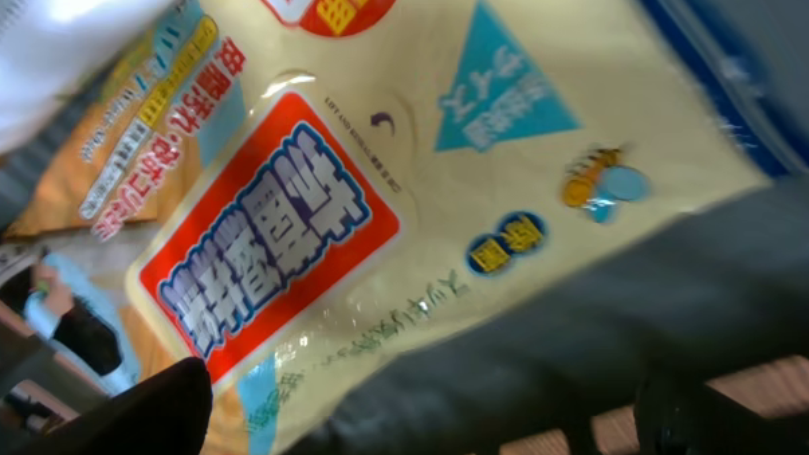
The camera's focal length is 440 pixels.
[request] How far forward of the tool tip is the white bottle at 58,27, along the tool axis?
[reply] 3.2 centimeters along the approach axis.
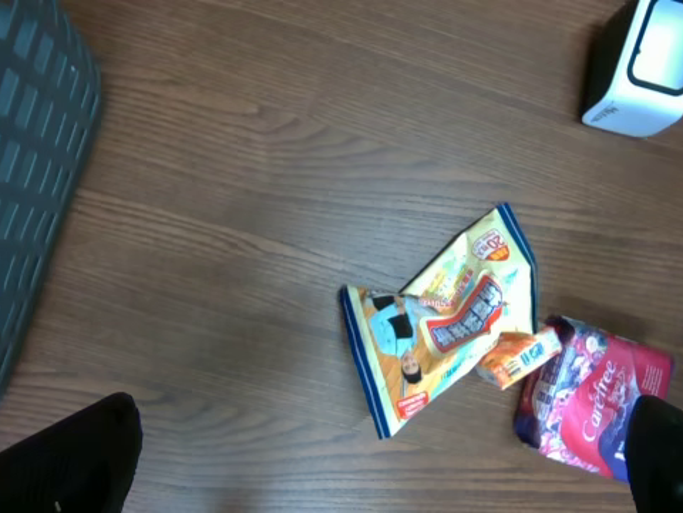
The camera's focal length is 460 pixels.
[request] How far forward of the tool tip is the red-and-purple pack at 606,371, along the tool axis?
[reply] 27.7 centimeters along the approach axis.
